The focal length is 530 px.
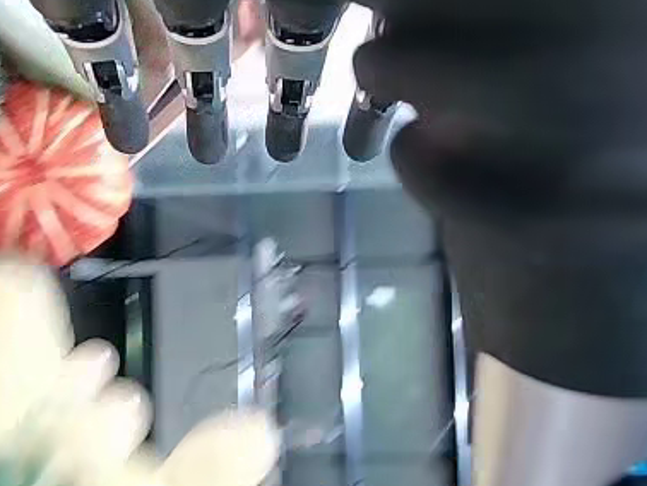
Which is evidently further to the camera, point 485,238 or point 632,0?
point 485,238

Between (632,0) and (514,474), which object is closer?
(632,0)

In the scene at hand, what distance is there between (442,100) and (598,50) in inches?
0.56

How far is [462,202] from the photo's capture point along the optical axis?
6.2 cm

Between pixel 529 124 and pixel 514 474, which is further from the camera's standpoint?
pixel 514 474

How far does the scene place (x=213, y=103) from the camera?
6.70 inches

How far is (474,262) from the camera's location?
6.6 centimetres

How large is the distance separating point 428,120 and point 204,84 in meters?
0.119

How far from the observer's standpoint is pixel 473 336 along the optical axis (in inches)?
2.87

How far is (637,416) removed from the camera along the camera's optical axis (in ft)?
0.219

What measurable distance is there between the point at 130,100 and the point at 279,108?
4.7 cm

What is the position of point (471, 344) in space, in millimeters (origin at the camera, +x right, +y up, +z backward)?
(20, -14, -77)

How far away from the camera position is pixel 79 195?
602 millimetres

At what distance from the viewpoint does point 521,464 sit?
2.85 inches

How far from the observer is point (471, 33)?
48 mm

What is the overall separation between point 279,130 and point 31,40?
40.4 cm

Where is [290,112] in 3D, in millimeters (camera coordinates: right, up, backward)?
(-11, 42, -176)

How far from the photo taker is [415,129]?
0.209ft

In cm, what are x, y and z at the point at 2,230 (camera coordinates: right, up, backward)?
(-35.8, 1.5, -55.9)

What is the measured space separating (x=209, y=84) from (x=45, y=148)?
1.622ft
